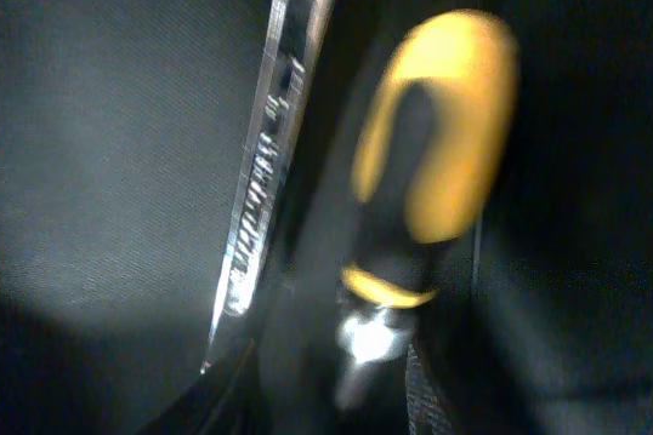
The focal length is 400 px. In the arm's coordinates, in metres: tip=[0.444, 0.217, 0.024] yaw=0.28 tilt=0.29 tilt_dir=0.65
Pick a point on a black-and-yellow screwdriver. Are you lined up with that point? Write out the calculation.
Black-and-yellow screwdriver: at (433, 136)
Going straight down, the gripper lands at: (305, 298)
Offset right in the image ~ 0.023 m
Offset up in the image ~ 0.053 m
Image right, in the arm's axes = (cos(yaw), sin(yaw)) = (cos(0.28), sin(0.28)) = (0.961, 0.276)
Image up, in the arm's axes = (-sin(yaw), cos(yaw)) = (-0.276, 0.961)
Move = offset right * image right + offset up * image up = 0.023 * (0.961, 0.276) + 0.053 * (-0.276, 0.961) = (0.007, 0.057) m
Goal = tip + move = (0.444, 0.217) + (0.007, 0.057) = (0.451, 0.274) m
Distance to move = sqrt(0.007**2 + 0.057**2) = 0.057 m
Lined up (within 0.02 m)? 0.057 >= 0.02, so no
